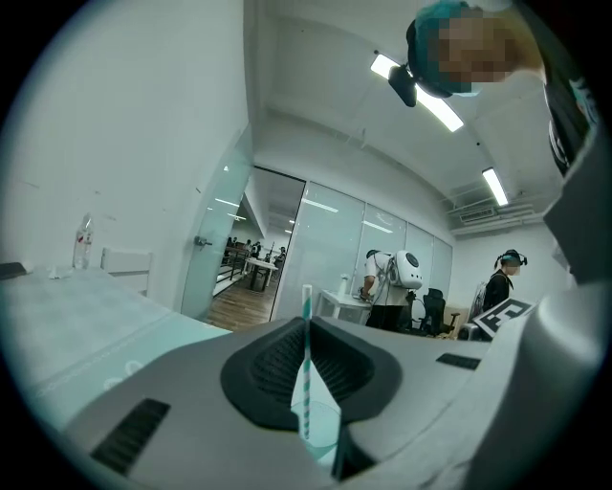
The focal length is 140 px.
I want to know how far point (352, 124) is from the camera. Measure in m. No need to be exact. 1.9 m or so.
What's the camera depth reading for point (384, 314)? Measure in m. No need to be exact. That's 1.4 m.
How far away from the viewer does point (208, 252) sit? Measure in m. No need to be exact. 1.3 m.
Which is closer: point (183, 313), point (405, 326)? I'd say point (183, 313).
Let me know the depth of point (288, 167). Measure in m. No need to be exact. Point (288, 167) sits about 2.1 m away.
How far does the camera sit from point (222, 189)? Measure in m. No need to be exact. Depth: 1.3 m.
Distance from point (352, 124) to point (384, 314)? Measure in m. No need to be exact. That's roughly 2.8 m.
